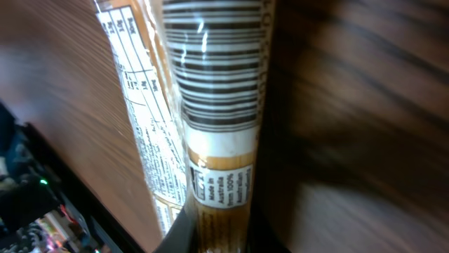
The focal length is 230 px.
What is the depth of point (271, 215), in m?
0.114
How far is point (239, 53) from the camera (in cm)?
5.5
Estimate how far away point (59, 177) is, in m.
0.364
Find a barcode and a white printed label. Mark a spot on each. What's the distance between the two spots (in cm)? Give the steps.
Barcode: at (214, 31), depth ≈ 5.3 cm
White printed label: at (222, 186), depth ≈ 6.4 cm
Offset across the image ≈ 3.9 cm
Depth offset = 6.4 − 5.3 = 1.1 cm
Straight-line distance = √(offset across the image² + depth offset²) = √(3.9² + 1.1²) = 4.1 cm
